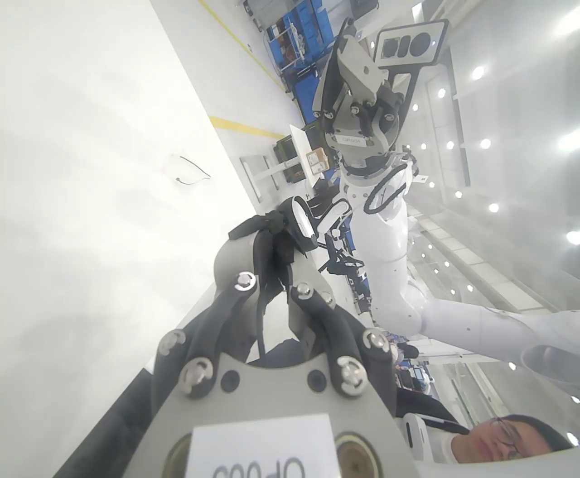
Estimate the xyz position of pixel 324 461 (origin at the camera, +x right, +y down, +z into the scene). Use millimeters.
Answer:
(10, 50, 45)

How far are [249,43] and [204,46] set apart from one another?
1998 mm

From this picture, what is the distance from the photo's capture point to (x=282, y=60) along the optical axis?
179.28 inches

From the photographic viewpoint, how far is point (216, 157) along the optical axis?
0.500 metres

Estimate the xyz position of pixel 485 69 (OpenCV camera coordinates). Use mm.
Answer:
(4025, -3257, 3925)

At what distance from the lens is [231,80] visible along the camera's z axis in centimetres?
246.4

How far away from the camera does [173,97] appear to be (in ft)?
1.384

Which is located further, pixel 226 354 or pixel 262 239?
pixel 262 239

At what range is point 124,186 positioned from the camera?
276mm

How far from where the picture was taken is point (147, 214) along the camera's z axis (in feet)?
0.965

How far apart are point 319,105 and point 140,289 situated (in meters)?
0.291

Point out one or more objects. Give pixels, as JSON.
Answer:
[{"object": "black strip", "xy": [244, 227]}]

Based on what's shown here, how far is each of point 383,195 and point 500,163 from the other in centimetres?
589.7

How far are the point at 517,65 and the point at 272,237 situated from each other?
6064mm

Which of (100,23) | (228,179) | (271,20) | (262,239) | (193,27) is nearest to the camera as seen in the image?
(262,239)

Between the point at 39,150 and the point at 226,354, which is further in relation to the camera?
the point at 39,150

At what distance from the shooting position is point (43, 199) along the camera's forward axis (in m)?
0.200

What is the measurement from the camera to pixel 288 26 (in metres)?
4.210
